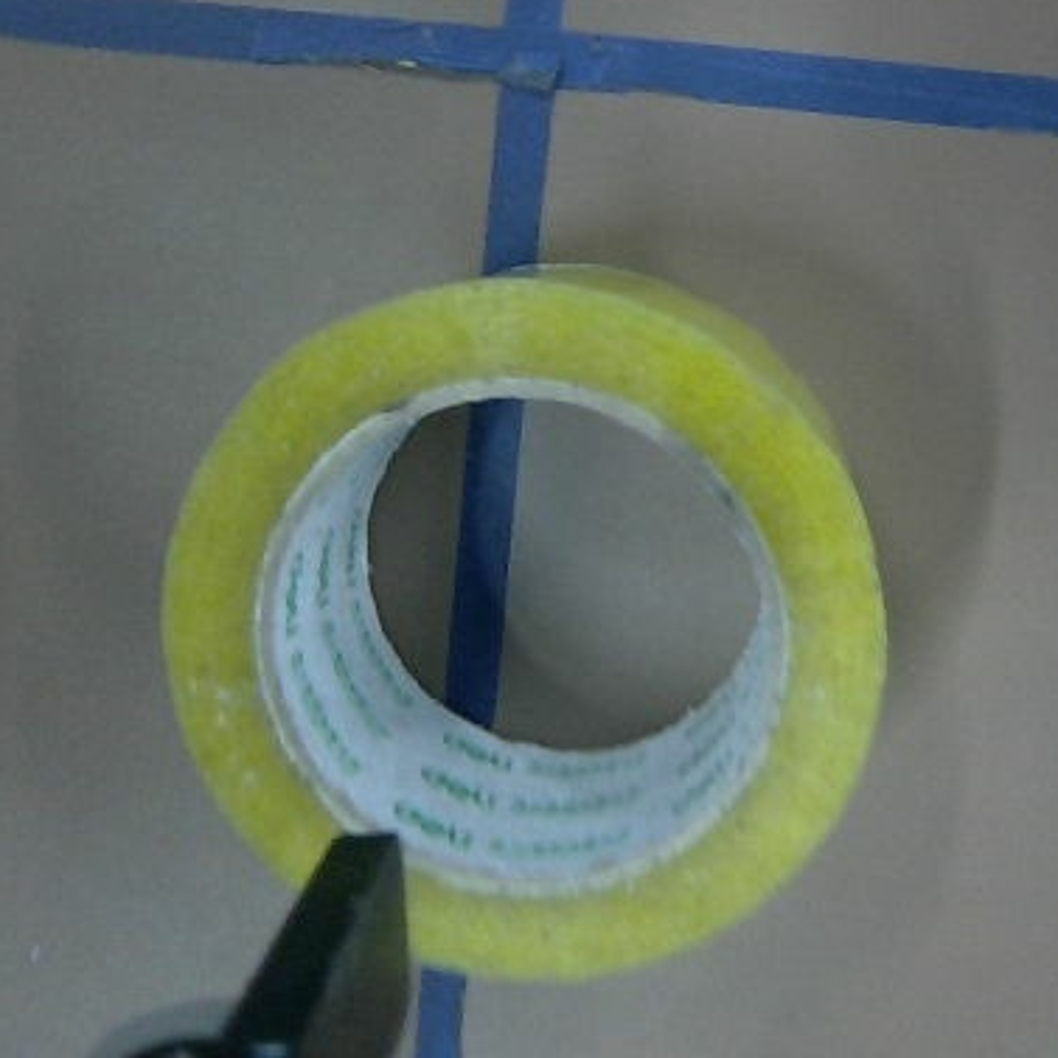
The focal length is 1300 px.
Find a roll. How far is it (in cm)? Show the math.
Position in the image: (562, 862)
Opposite edges: (175, 692), (874, 565)
Size in the image = √((874 - 175)² + (692 - 565)²) = 710 px
Actual size ≈ 11.0 cm
Distance from the camera = focal length × actual size / size in the image = 1300 × 11.0 / 710 = 20.1 cm
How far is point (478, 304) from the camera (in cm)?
19.0
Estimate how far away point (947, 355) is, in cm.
23.4
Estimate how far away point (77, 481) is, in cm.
25.0
